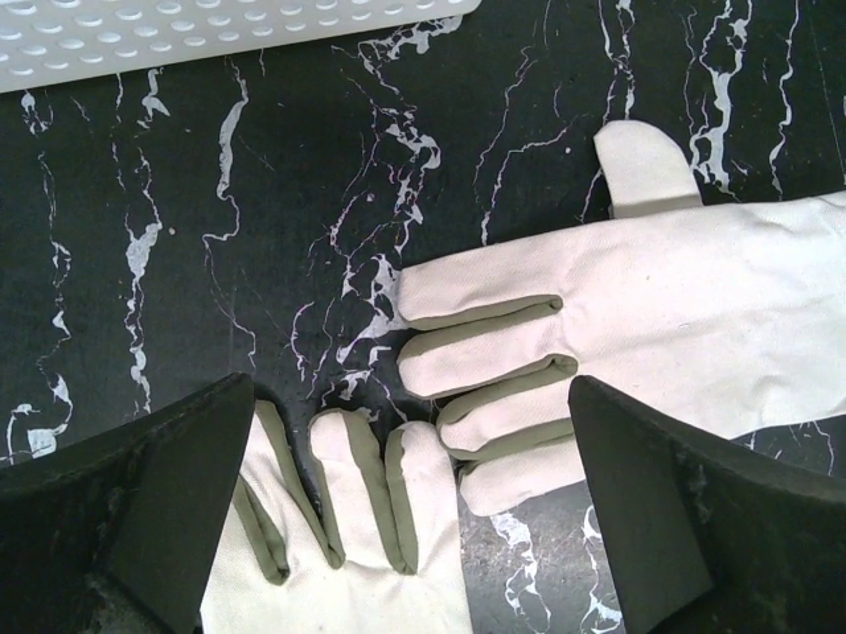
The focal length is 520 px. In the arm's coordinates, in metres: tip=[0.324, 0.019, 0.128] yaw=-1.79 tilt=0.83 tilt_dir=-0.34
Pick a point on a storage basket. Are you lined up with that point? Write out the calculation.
Storage basket: pixel (198, 33)
Going straight down, the gripper lands at: (383, 346)
Error right in the picture ~ -0.082 m
Error up in the picture ~ 0.137 m
Picture right, in the arm's axes = (cos(yaw), sin(yaw)) = (cos(-1.79), sin(-1.79)) = (-0.217, -0.976)
Picture up, in the arm's axes = (-sin(yaw), cos(yaw)) = (0.976, -0.217)
Move = error right * picture right + error up * picture up = -0.082 * (-0.217, -0.976) + 0.137 * (0.976, -0.217) = (0.152, 0.050) m
Goal = tip + move = (0.324, 0.019) + (0.152, 0.050) = (0.476, 0.069) m
Distance to move = sqrt(0.152**2 + 0.050**2) = 0.160 m
Lined up (within 0.02 m)? 0.160 >= 0.02, so no
